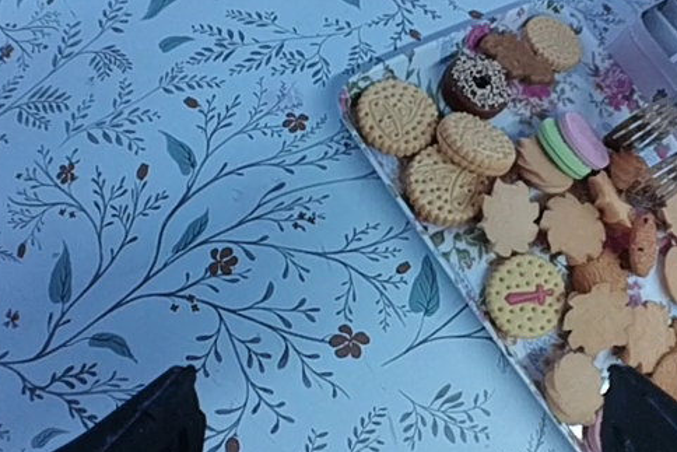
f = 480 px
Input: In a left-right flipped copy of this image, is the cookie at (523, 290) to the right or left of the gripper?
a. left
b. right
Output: a
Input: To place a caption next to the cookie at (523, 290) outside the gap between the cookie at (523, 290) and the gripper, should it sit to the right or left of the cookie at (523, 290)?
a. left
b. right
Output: b
